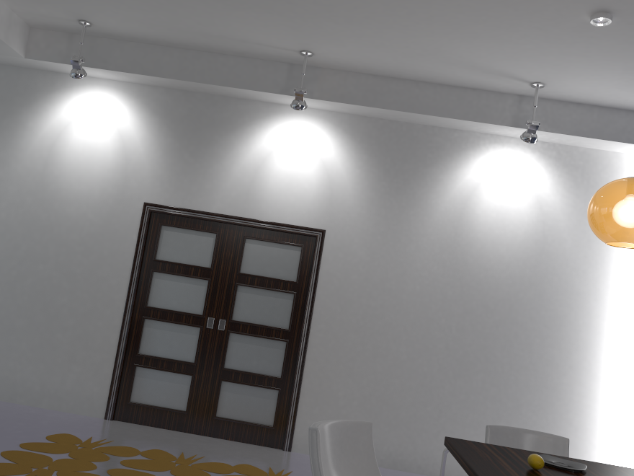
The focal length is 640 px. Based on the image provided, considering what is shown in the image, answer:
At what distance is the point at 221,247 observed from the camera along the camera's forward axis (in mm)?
6053

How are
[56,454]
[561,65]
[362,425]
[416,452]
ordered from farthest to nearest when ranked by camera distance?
1. [416,452]
2. [561,65]
3. [56,454]
4. [362,425]

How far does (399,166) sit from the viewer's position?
6.07 m

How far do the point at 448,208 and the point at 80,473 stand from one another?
150 inches

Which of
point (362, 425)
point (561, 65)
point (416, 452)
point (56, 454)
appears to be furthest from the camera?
point (416, 452)

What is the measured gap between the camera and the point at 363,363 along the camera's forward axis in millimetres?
5892

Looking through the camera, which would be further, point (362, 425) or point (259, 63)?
point (259, 63)

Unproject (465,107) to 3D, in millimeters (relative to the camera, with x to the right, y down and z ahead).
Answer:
(1336, -1181, 5806)

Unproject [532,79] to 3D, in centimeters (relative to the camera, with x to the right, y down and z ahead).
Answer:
(181, -133, 541)

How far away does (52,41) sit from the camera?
5.97m

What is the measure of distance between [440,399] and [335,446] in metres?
2.87

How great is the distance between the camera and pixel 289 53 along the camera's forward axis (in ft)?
18.5

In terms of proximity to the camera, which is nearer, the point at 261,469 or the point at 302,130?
the point at 261,469

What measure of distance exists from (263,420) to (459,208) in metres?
2.69

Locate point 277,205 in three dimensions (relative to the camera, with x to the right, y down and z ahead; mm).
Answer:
(-380, -312, 6062)

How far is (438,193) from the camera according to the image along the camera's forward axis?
604 cm

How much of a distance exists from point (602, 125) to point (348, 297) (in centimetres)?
275

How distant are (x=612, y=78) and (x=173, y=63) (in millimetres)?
3775

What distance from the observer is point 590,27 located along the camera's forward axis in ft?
14.3

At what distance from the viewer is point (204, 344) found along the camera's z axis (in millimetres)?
5963

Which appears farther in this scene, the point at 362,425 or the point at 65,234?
the point at 65,234

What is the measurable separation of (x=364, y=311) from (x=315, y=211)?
1.04 metres

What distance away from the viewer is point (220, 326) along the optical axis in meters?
5.98
